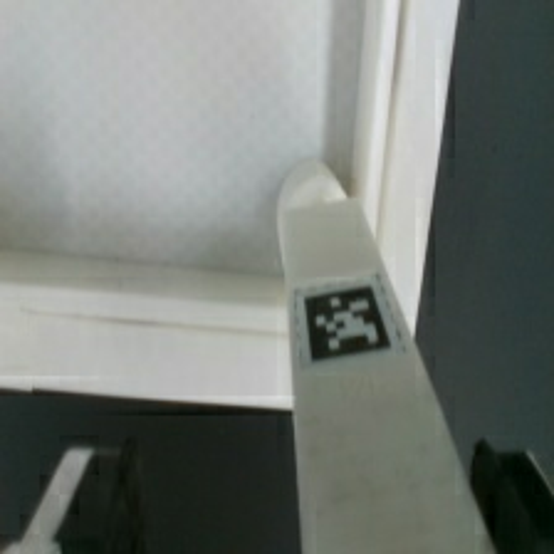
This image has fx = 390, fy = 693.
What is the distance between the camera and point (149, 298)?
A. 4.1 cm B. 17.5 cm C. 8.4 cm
B. 17.5 cm
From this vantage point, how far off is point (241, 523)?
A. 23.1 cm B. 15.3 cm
A. 23.1 cm
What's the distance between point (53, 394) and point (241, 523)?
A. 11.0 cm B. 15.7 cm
A. 11.0 cm
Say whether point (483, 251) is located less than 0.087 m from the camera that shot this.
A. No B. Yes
A. No
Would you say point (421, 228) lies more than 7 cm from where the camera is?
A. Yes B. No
A. Yes
